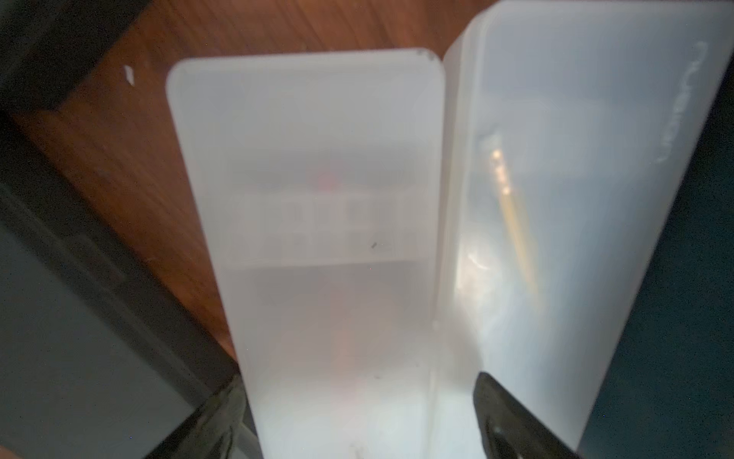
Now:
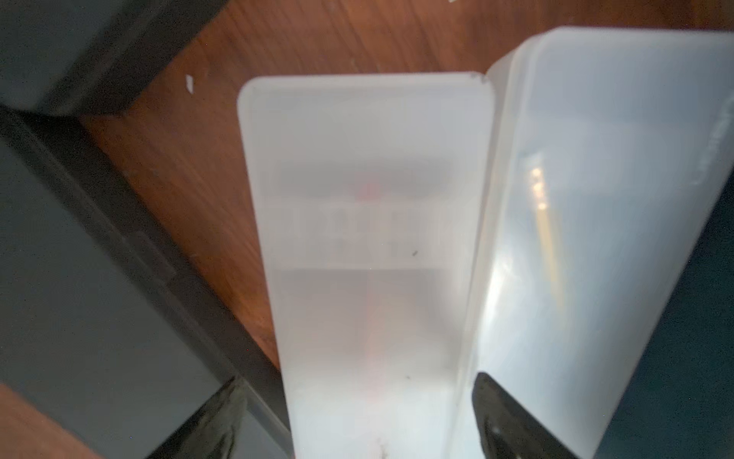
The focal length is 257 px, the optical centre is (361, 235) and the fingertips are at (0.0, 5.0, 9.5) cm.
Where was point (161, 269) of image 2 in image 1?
[107, 274]
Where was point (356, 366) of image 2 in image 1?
[326, 367]
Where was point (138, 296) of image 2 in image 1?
[80, 305]
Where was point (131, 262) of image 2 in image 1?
[71, 268]
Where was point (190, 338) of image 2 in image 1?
[145, 347]
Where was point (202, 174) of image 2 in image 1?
[151, 171]
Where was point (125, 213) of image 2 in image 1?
[64, 215]
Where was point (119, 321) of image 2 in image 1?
[61, 333]
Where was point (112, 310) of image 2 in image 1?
[51, 322]
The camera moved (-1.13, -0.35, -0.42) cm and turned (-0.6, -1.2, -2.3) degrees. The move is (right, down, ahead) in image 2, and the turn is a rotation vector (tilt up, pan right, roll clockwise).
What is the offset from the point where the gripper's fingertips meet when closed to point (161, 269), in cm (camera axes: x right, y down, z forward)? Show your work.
In image 1: (107, 274)
Lens distortion: small
Without the rotation = (107, 274) rotated by (0.6, 1.2, 2.3) degrees = (116, 261)
Disparity in x = 116 - 161 = -45 px
Pixels from centre = 116 - 361 = -245 px
Depth = (focal length * move right - pixels from centre * move ahead) / disparity = (257 * (-1.13) - (-245) * (-0.42)) / (-45) = (-290.41 - 102.9) / (-45) = -393.31 / (-45) = 8.7 cm
Right of the camera = (x - centre x) * depth / focal length = (161 - 361) * 8.7 / 257 = -6.8 cm
Down from the camera = (y - centre y) * depth / focal length = (269 - 235) * 8.7 / 257 = 1.2 cm
From the fingertips = (right, down, depth) - fingertips = (-6.8, 1.2, 8.7) - (0.0, 5.0, 9.5) = (-6.8, -3.8, -0.8) cm
Is that point where the fingertips would close? no
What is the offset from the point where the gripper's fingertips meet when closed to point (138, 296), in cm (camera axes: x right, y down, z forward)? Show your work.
In image 1: (80, 305)
Lens distortion: small
Without the rotation = (80, 305) rotated by (0.6, 1.2, 2.3) degrees = (90, 290)
Disparity in x = 90 - 138 = -48 px
Pixels from centre = 90 - 361 = -271 px
Depth = (focal length * move right - pixels from centre * move ahead) / disparity = (257 * (-1.13) - (-271) * (-0.42)) / (-48) = (-290.41 - 113.82) / (-48) = -404.23 / (-48) = 8.4 cm
Right of the camera = (x - centre x) * depth / focal length = (138 - 361) * 8.4 / 257 = -7.3 cm
Down from the camera = (y - centre y) * depth / focal length = (296 - 235) * 8.4 / 257 = 2.0 cm
From the fingertips = (right, down, depth) - fingertips = (-7.3, 2.0, 8.4) - (0.0, 5.0, 9.5) = (-7.3, -3.0, -1.1) cm
Is that point where the fingertips would close? no
